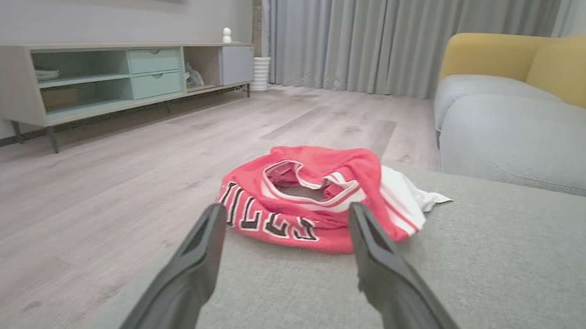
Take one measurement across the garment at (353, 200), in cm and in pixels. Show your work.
Physical size ≈ 23.9 cm
Edges: (219, 194), (432, 205)
Size in pixels = √((432 - 219)² + (205 - 194)²) = 213 px
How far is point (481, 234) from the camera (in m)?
0.307
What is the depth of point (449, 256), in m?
0.278
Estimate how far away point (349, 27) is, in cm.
346.5
